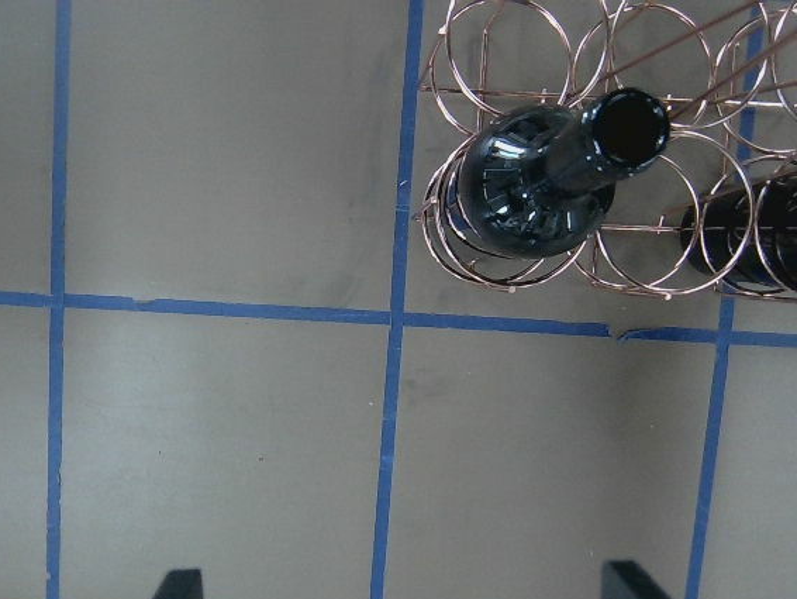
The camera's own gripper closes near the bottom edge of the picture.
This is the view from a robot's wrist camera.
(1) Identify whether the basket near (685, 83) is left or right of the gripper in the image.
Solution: Right.
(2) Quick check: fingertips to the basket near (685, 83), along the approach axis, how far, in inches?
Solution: 12.3 in.
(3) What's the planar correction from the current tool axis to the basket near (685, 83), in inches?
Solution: Right: 8.7 in, up: 8.2 in.
